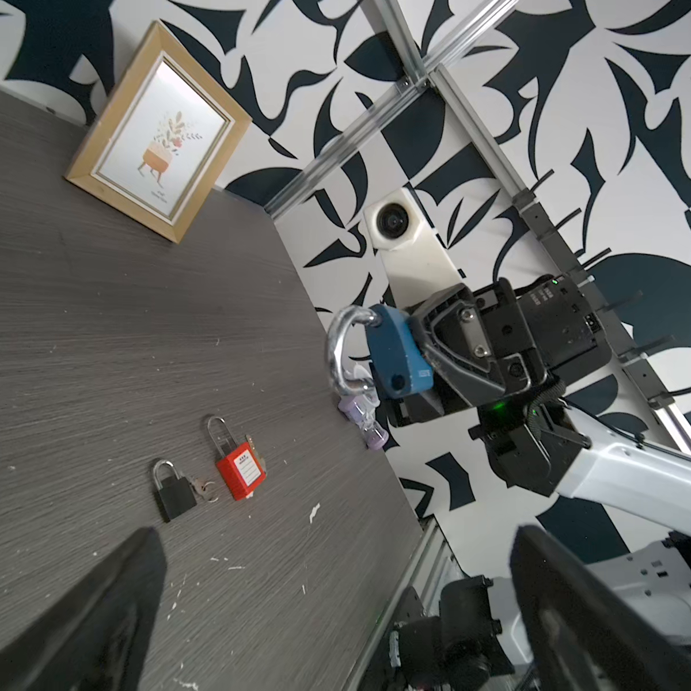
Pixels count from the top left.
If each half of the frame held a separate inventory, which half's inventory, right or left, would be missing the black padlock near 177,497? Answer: right
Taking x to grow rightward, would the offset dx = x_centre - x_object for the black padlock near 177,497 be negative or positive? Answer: positive
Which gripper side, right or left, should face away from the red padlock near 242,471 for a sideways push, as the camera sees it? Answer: right
